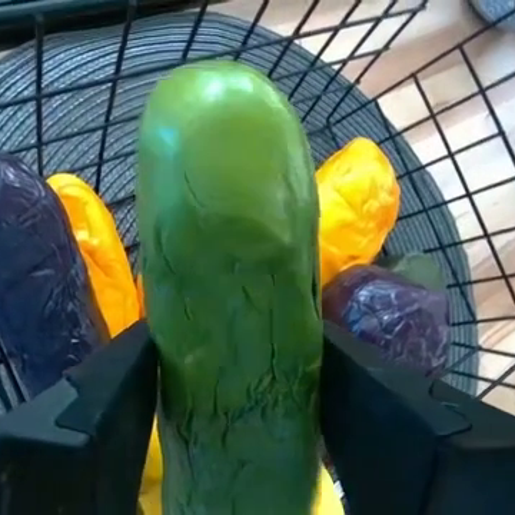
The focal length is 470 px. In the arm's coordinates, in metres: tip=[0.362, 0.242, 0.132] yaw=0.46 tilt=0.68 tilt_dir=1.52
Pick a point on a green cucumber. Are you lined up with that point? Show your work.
Green cucumber: pixel (231, 272)
Going straight down, the gripper lands at: (242, 342)
Error right in the image ≈ -0.015 m
Error up in the image ≈ 0.011 m
Image right, in the arm's axes = (cos(yaw), sin(yaw)) = (cos(0.46), sin(0.46)) = (0.896, 0.444)
Image up, in the arm's axes = (-sin(yaw), cos(yaw)) = (-0.444, 0.896)
Move = error right × image right + error up × image up = -0.015 × (0.896, 0.444) + 0.011 × (-0.444, 0.896) = (-0.018, 0.003) m
Goal = tip + move = (0.362, 0.242) + (-0.018, 0.003) = (0.344, 0.245) m
Length of the move = √((-0.018)² + 0.003²) = 0.018 m
Lined up (within 0.02 m)? 0.018 < 0.02, so yes
